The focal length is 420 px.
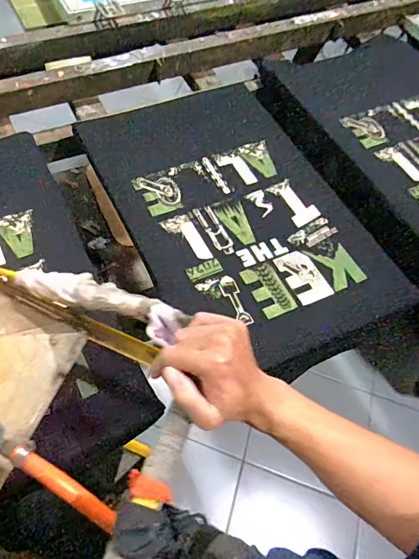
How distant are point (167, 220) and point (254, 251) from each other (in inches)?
6.35

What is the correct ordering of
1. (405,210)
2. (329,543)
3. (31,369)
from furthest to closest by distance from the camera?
(329,543)
(405,210)
(31,369)

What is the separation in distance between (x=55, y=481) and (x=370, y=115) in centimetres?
95.2

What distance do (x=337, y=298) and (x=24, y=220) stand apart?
1.790 ft

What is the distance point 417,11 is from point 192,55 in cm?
63.3

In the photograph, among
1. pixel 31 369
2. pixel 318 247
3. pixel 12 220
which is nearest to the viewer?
pixel 31 369

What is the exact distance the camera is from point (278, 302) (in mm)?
713

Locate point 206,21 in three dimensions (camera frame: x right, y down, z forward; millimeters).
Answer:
(-15, -623, 1058)

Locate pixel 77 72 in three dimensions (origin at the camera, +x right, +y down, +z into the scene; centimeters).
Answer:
(-27.7, -42.8, 85.9)

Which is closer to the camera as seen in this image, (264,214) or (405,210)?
(264,214)

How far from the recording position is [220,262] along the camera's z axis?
2.393ft

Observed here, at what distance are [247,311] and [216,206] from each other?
0.695 ft

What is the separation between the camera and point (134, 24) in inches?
37.64

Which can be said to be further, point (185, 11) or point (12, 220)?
point (185, 11)

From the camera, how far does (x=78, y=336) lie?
1.796 feet

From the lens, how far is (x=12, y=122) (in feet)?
2.73

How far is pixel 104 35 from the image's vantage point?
3.096 ft

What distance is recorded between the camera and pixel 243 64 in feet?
3.42

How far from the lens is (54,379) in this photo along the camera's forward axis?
51.9 cm

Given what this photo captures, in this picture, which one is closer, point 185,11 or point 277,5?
point 185,11

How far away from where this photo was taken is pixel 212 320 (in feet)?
1.40

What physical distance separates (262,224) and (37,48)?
627 millimetres

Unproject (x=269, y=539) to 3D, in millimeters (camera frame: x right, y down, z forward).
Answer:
(176, 798, 1321)
